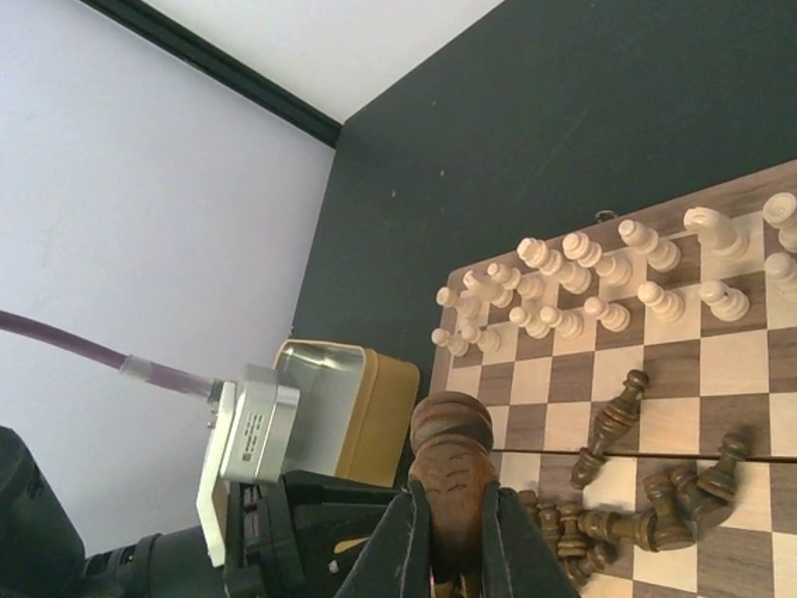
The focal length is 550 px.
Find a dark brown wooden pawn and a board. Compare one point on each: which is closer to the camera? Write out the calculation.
Dark brown wooden pawn: at (672, 535), depth ≈ 23.8 cm
Board: at (787, 584), depth ≈ 21.3 cm
Depths: 21.3 < 23.8
Closer: board
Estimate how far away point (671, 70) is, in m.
0.37
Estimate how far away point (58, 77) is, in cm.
64.5
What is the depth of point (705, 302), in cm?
27.5
